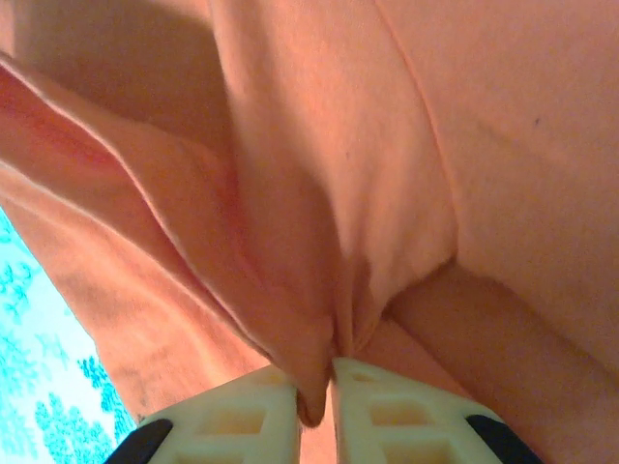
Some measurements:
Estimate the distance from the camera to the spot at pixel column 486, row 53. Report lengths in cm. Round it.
Approx. 8 centimetres

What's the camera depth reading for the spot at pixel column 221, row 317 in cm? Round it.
Approx. 10 centimetres

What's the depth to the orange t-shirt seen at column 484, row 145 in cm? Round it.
Approx. 8 centimetres

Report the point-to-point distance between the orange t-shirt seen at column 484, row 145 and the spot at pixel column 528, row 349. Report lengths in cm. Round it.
Approx. 5 centimetres

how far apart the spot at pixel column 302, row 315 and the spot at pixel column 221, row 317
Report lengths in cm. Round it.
Approx. 2 centimetres

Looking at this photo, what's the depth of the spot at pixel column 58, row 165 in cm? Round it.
Approx. 12 centimetres

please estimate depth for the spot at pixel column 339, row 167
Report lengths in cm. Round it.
Approx. 9 centimetres

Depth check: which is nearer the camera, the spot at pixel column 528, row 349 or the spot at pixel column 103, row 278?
The spot at pixel column 528, row 349

